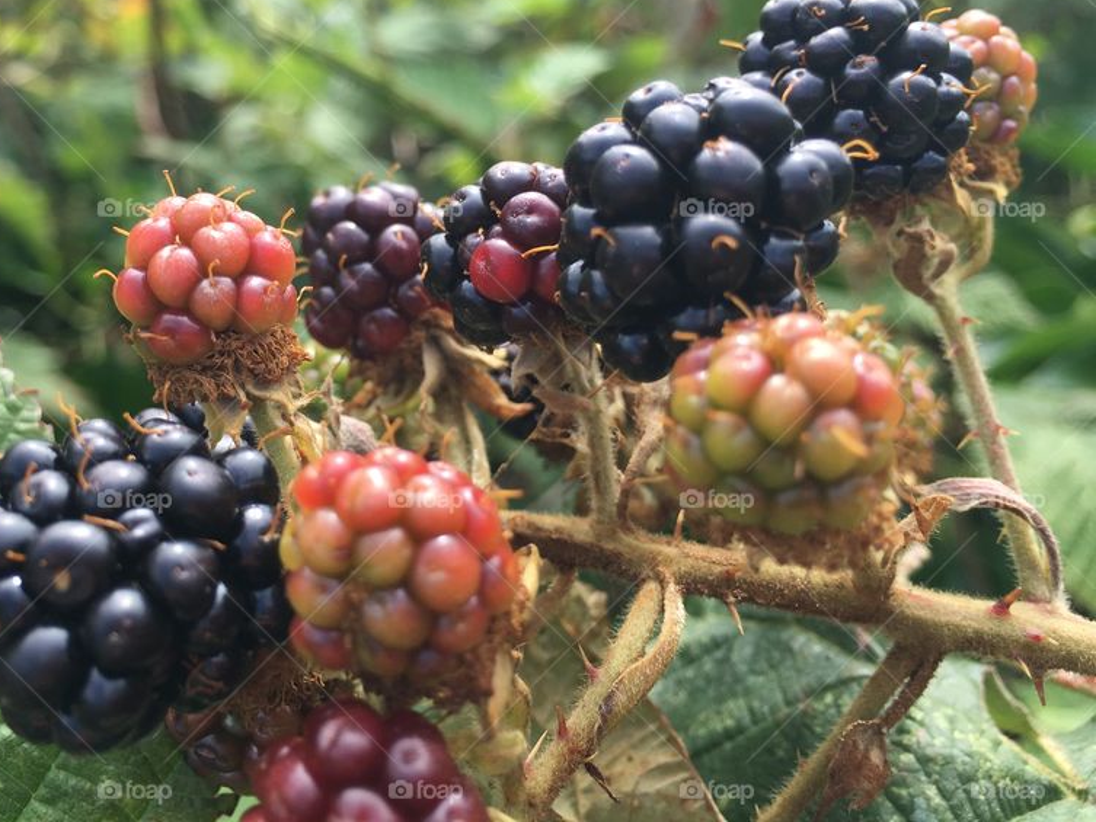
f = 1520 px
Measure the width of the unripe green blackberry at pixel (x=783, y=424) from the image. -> 13 mm wide.
